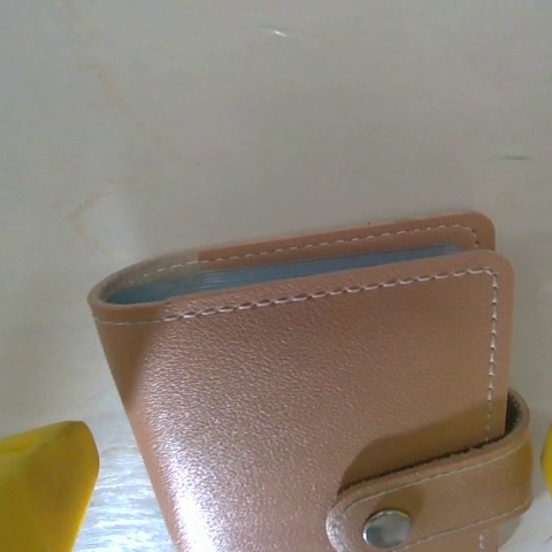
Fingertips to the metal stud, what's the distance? Approximately 0.8 in.
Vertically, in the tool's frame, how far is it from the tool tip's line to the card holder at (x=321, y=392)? A correction of 0.8 in up.
